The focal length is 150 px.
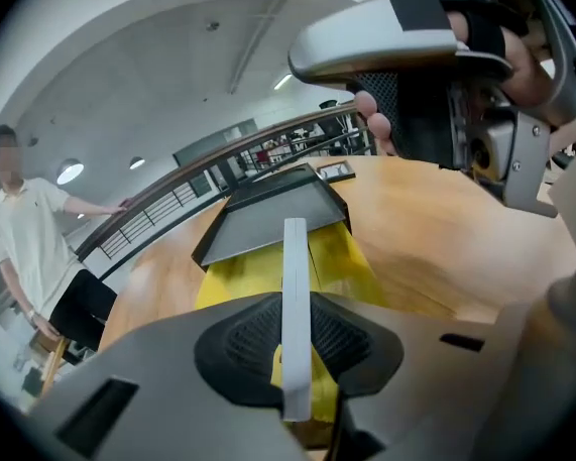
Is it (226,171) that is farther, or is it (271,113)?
(271,113)

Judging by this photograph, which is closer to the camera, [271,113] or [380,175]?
[380,175]

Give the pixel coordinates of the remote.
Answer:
[293, 306]

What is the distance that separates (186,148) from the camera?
5325 millimetres

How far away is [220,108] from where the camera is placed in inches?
191.21

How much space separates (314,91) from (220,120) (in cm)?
446.0

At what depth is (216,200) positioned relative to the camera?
0.909 metres

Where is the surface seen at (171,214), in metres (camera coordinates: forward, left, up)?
(6.790, 5.952, 0.746)

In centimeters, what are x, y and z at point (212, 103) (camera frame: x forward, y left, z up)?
(447.4, 301.0, 486.8)

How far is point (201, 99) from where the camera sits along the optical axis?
4.045 metres

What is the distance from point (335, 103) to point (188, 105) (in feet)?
18.425

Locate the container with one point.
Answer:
(270,220)

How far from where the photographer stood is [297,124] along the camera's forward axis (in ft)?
2.865

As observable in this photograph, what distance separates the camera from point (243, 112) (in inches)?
217.27

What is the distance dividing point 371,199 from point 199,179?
7550mm

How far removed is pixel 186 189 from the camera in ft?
20.602

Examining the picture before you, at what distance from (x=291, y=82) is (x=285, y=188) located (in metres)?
8.472

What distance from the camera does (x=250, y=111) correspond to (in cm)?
564.8

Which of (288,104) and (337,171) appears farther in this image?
(288,104)
